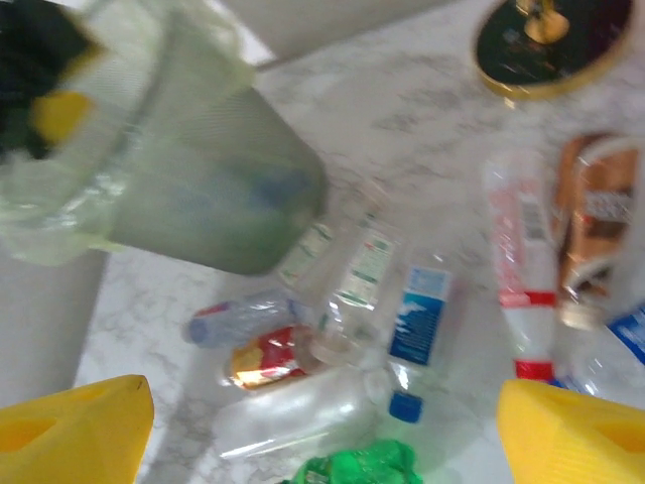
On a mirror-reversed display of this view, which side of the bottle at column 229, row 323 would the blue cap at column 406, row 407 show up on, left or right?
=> left
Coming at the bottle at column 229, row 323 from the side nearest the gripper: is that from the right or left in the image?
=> right
